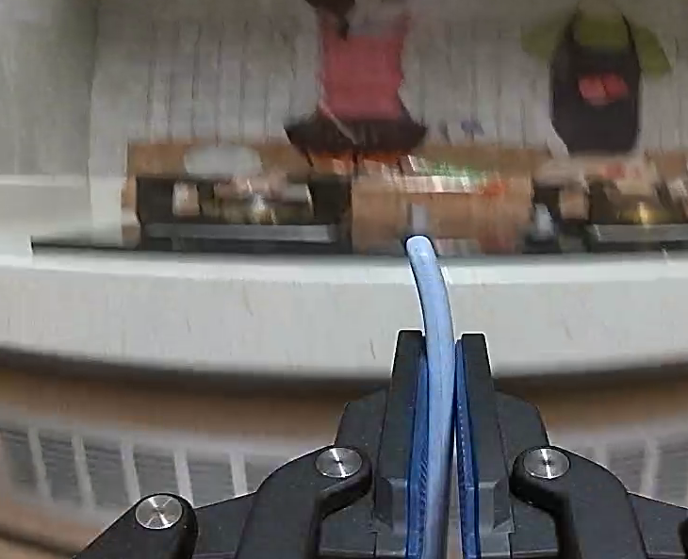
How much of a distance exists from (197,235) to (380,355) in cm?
30.6

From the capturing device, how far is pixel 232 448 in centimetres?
33.9

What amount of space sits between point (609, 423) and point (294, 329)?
0.200 meters

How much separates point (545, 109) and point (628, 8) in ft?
0.794

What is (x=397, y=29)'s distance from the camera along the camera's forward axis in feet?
2.756

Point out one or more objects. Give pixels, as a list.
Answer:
- pale blue utensil (431, 309)

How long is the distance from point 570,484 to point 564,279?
228mm

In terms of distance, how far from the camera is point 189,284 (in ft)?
0.978

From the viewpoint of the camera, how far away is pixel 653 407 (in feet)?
1.062

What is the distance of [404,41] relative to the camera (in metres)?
0.842

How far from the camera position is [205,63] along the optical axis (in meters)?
0.864

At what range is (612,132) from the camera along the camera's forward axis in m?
0.844

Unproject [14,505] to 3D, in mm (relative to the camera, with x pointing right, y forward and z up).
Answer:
(-248, 358, -174)

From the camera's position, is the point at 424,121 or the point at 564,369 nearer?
the point at 564,369

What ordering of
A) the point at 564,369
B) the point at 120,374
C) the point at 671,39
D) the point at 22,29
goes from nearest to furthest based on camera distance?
the point at 564,369, the point at 120,374, the point at 22,29, the point at 671,39

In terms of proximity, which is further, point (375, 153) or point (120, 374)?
point (375, 153)

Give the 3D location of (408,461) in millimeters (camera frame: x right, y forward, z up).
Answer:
(10, 93, -30)

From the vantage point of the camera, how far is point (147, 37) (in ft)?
2.825
